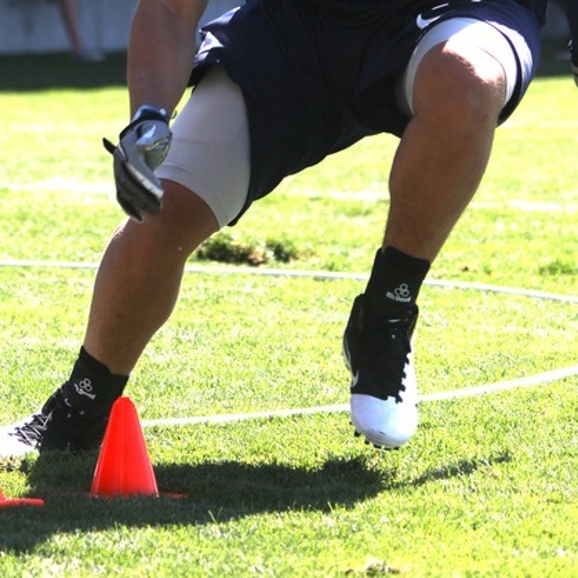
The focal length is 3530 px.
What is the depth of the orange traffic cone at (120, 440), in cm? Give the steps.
Edge pixels: (124, 396), (124, 497)
Physical size ≈ 21.2 cm
Size in the image = 497 − 396 = 101 px
Distance from the camera = focal length × physical size ÷ size in the image = 3530 × 21.2 ÷ 101 = 741.0 cm
